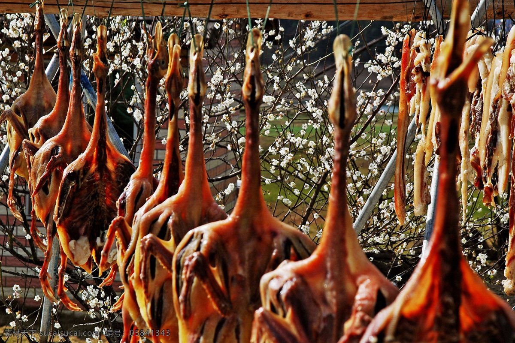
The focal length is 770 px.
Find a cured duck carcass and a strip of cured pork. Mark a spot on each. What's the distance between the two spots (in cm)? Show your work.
Cured duck carcass: pixel (58, 162), depth ≈ 169.4 cm
Strip of cured pork: pixel (402, 126), depth ≈ 176.4 cm
Difference across the image ≈ 77.2 cm
Depth difference = 176.4 - 169.4 = 7.0 cm
Distance = √(difference across the image² + depth difference²) = √(77.2² + 7.0²) = 77.5 cm
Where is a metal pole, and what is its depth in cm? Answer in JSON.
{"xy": [89, 91], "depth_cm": 212.3}
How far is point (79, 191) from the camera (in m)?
1.643
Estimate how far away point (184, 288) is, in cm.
126.2
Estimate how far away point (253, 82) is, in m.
1.230
